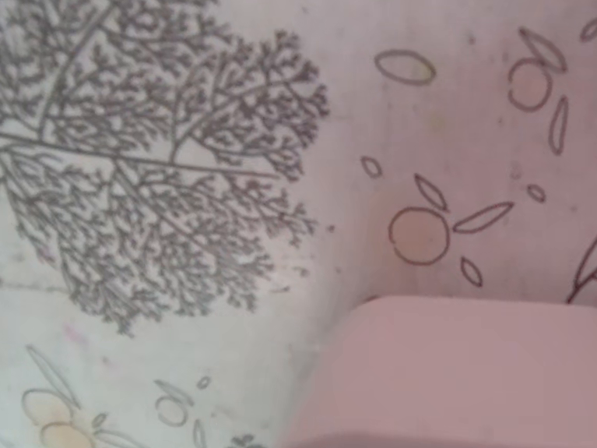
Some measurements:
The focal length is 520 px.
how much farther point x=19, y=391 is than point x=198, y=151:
3.1cm.
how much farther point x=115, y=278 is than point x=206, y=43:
2.0cm.
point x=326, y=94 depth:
7.5cm.
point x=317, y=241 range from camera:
8.4cm.
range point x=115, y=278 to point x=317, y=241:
3.6cm.
